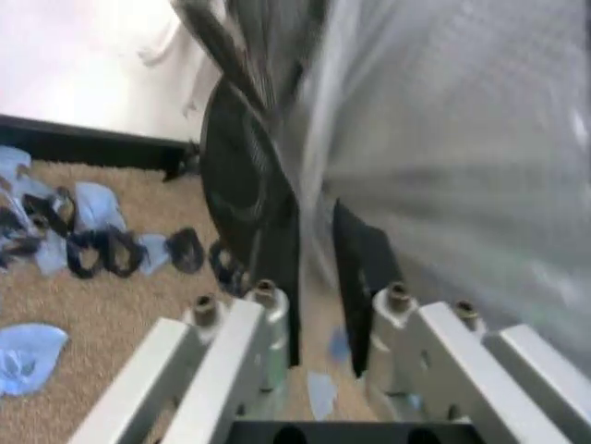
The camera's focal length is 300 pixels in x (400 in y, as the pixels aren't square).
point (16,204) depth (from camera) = 14.1 inches
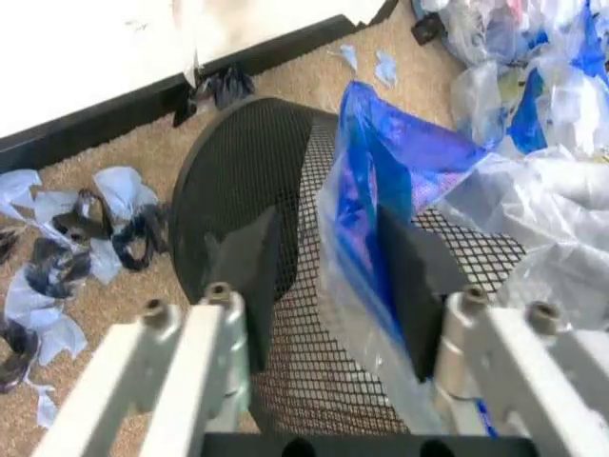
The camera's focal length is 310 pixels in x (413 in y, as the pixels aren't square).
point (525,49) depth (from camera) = 27.6 inches
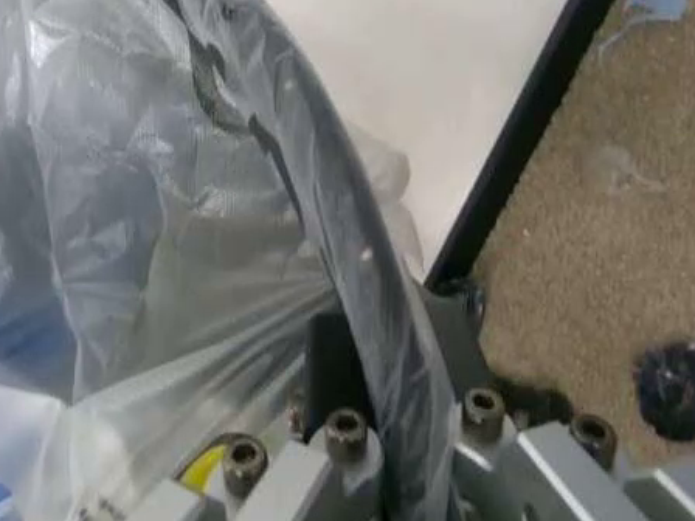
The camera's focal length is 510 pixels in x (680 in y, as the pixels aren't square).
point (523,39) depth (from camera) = 19.4 inches
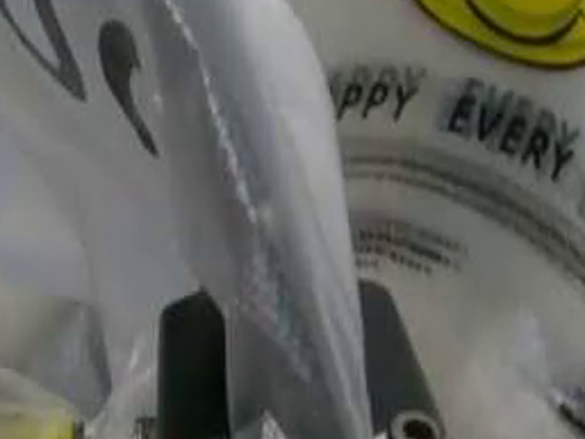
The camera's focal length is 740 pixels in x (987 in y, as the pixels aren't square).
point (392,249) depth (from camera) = 15.9 inches
